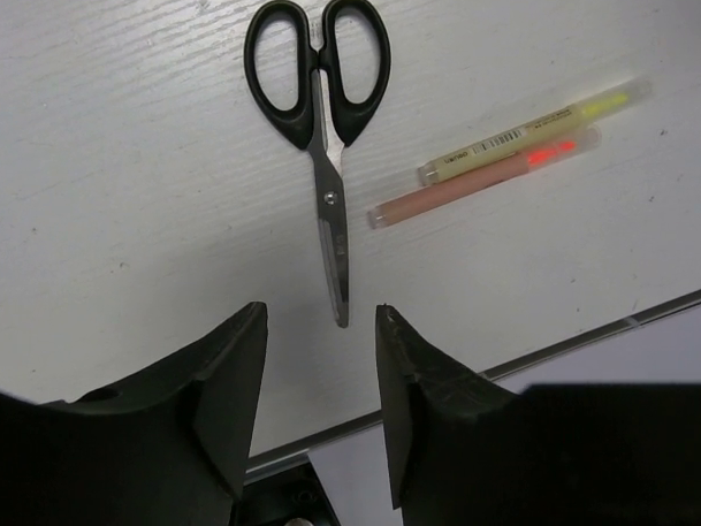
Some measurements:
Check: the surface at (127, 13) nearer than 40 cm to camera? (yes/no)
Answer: yes
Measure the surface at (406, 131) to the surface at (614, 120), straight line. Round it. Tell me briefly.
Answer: About 11 cm apart.
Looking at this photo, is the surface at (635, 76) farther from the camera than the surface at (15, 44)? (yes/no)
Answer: yes
